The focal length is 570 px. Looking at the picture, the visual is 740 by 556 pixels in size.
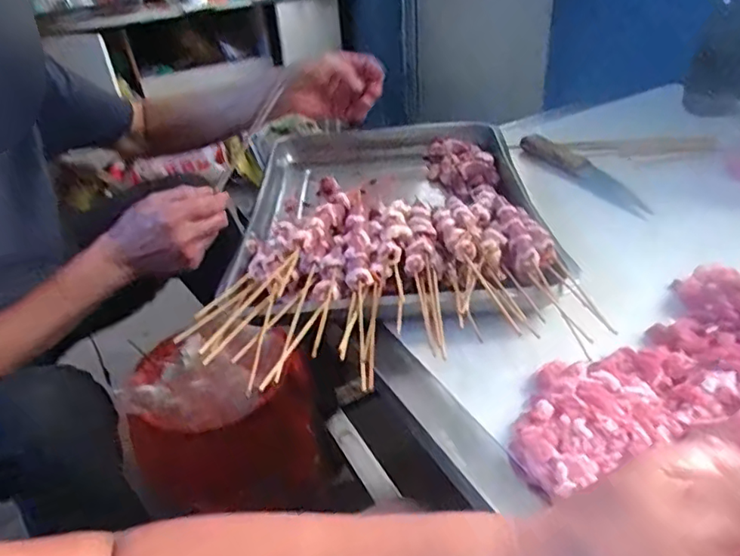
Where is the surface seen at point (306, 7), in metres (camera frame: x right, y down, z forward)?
(-0.206, -0.882, 1.852)

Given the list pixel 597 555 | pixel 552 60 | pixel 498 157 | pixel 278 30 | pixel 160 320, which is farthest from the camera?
pixel 278 30

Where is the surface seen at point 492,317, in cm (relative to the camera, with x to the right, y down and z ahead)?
(10.9, 3.5, 50.3)

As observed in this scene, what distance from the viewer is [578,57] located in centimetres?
138.3

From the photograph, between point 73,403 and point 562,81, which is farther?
point 562,81

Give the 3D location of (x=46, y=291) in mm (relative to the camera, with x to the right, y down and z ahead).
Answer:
(-313, 13, 548)

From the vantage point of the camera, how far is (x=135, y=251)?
577 mm

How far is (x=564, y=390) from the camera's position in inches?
16.50

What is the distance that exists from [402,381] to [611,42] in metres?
1.183

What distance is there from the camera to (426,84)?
87.60 inches

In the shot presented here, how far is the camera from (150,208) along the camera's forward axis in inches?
22.47

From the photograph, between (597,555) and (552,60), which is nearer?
(597,555)

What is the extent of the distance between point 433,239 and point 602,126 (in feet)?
1.786

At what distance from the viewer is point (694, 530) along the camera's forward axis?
19.1 centimetres

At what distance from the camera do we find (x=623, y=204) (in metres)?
0.721

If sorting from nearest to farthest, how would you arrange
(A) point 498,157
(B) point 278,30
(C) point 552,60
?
(A) point 498,157, (C) point 552,60, (B) point 278,30

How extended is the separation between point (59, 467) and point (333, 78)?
1.751 feet

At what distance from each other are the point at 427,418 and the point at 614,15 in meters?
1.195

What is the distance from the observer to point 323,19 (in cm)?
196.1

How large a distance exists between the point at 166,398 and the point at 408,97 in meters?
1.757

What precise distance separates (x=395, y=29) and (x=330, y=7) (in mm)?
276

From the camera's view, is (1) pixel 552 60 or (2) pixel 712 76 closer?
(2) pixel 712 76

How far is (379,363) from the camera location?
0.526 meters
